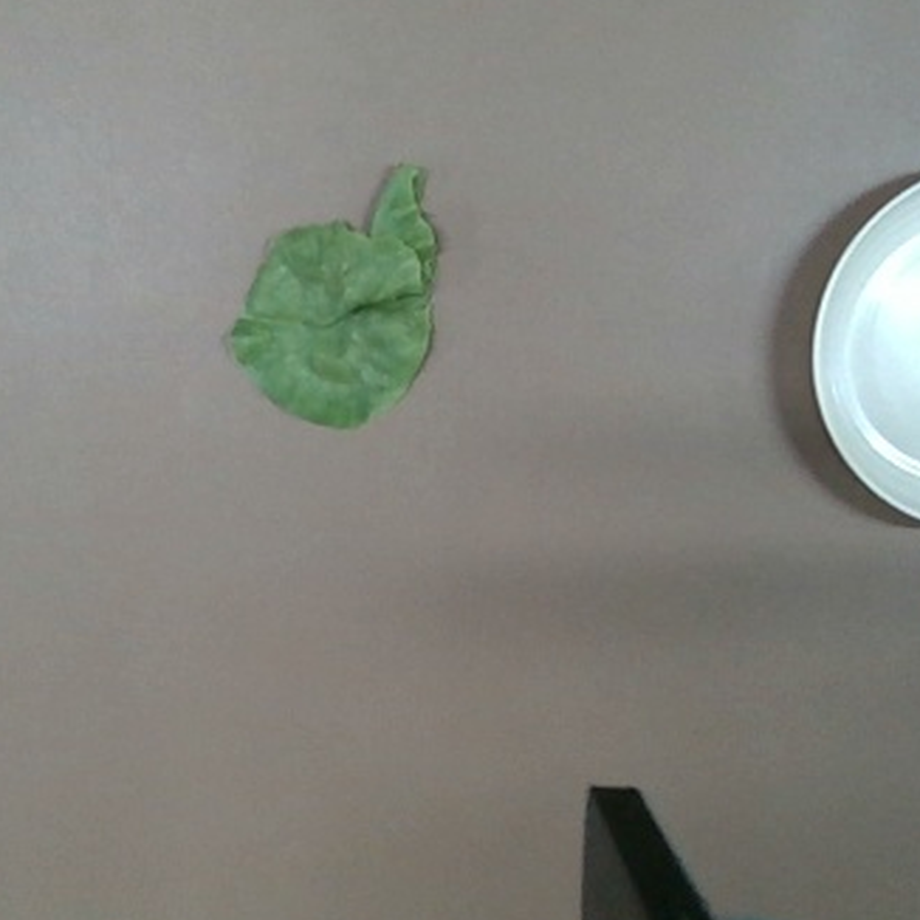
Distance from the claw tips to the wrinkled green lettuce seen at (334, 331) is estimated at 44.8 cm.
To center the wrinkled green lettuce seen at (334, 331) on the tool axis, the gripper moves 1.0 cm right and 7.6 cm up.
